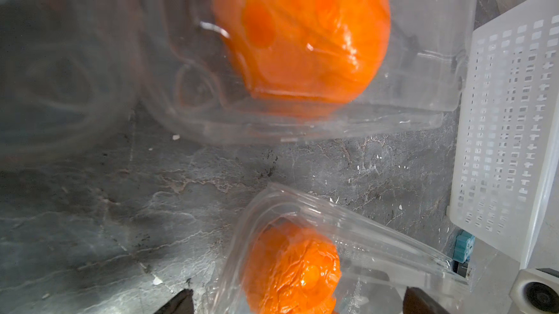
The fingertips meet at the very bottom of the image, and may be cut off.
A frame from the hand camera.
Measured only along the gripper's pointing direction, how far away from the fingertips is the white perforated basket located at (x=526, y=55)? Approx. 0.220 m.
In the left-right direction, how far is the white perforated basket from the fingers? 0.261 m right.
